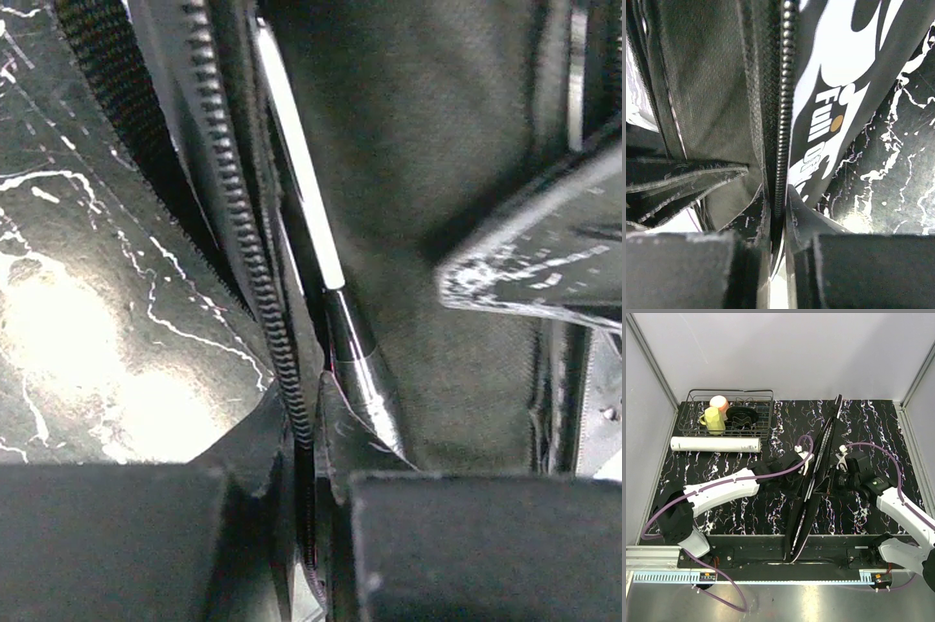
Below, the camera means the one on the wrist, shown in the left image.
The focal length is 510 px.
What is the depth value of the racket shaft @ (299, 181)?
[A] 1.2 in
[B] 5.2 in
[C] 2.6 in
B
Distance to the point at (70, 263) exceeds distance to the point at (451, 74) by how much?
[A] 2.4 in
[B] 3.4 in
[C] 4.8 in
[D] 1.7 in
C
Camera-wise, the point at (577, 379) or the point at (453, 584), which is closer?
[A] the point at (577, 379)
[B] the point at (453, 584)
B
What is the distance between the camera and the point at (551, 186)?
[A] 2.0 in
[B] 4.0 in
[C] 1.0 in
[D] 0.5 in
B
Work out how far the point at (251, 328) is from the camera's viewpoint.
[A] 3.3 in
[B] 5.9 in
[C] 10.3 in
C
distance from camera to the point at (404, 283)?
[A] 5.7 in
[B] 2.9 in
A
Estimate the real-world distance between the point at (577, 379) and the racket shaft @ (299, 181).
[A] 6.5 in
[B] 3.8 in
B
